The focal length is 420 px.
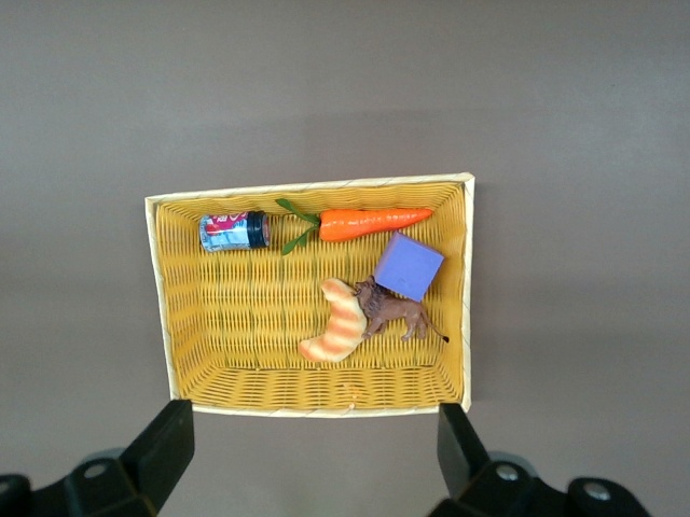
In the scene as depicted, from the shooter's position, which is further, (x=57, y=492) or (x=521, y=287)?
(x=521, y=287)

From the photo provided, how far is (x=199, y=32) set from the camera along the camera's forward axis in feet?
1.732

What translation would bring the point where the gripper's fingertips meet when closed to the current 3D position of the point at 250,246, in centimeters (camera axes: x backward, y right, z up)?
(-35.7, -11.0, 7.7)

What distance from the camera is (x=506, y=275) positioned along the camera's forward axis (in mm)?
542

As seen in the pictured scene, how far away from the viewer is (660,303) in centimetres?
53.1

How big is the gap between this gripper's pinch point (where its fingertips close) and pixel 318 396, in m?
0.404

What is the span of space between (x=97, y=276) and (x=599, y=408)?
0.721 m

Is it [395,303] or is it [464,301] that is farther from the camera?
[395,303]

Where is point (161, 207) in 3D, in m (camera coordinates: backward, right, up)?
(-0.511, -0.230, 0.065)

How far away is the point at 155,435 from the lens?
123 millimetres

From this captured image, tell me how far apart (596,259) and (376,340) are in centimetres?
30.3

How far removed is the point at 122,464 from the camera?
11.0 cm

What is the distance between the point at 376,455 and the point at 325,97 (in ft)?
1.632

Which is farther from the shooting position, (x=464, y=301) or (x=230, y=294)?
(x=230, y=294)

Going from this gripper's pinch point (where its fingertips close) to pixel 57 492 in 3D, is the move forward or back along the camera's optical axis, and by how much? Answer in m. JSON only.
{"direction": "back", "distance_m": 0.061}

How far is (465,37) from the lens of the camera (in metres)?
0.503

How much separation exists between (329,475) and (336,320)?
0.248m

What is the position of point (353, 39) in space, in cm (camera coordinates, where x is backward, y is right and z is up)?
(-51.4, 0.7, 27.4)

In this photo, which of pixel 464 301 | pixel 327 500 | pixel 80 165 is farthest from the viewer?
pixel 327 500

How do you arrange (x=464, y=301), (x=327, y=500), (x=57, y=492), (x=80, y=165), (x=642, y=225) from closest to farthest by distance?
(x=57, y=492), (x=464, y=301), (x=642, y=225), (x=80, y=165), (x=327, y=500)

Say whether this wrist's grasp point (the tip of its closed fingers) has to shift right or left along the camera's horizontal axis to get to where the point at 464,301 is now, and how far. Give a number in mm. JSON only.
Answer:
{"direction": "right", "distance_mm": 147}

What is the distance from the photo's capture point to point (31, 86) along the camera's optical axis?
1.827 ft

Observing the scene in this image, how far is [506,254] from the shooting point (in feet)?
1.767

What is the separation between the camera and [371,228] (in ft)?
1.712

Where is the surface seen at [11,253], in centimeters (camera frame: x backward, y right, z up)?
(-59.7, -48.6, 1.0)

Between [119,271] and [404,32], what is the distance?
49.9 centimetres

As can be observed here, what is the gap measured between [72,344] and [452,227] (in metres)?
0.568
